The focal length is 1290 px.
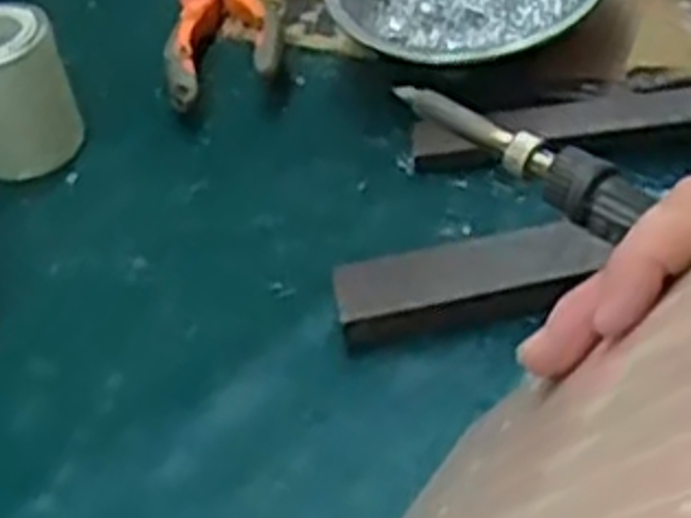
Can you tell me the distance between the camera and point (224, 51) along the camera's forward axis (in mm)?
624

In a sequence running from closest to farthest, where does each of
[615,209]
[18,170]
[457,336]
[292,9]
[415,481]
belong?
1. [615,209]
2. [415,481]
3. [457,336]
4. [18,170]
5. [292,9]

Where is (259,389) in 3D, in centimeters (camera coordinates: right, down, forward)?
(-3.1, 4.7, 47.5)

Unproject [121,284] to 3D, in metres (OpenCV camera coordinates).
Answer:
(-0.089, 0.010, 0.526)

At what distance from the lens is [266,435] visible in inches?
18.05

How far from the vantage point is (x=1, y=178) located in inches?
22.84

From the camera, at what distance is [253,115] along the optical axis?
58.9 centimetres

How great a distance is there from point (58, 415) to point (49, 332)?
0.140 ft

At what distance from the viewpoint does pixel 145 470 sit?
0.46 m

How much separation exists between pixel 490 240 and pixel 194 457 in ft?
0.45

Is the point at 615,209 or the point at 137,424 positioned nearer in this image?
the point at 615,209

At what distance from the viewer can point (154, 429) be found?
46.8 centimetres

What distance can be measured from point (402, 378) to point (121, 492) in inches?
4.10

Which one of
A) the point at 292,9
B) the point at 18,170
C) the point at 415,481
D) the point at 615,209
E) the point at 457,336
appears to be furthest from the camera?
the point at 292,9

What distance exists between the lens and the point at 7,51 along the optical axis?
1.796 ft

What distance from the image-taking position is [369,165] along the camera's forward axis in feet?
1.83

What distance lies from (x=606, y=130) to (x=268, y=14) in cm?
17.2

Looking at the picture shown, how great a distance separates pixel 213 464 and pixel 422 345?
8.5 centimetres

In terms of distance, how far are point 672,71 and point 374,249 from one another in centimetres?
16.6

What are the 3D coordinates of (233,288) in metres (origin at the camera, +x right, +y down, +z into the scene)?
(-0.044, 0.011, 0.515)

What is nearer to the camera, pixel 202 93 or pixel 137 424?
pixel 137 424

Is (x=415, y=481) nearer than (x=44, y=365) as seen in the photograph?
Yes

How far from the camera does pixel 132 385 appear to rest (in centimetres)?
48.5
